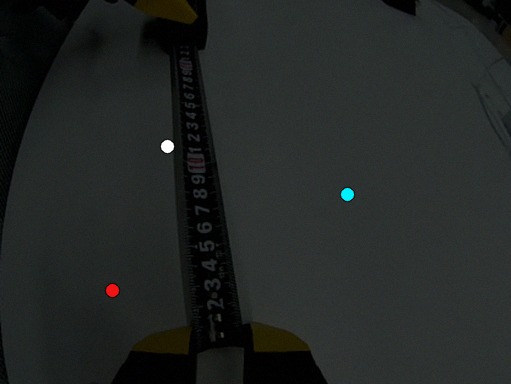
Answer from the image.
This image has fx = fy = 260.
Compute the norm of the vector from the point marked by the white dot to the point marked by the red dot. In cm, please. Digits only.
9.7
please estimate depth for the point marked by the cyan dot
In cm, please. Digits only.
16.1
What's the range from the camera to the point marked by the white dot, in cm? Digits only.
16.1
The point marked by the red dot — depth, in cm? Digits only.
12.2
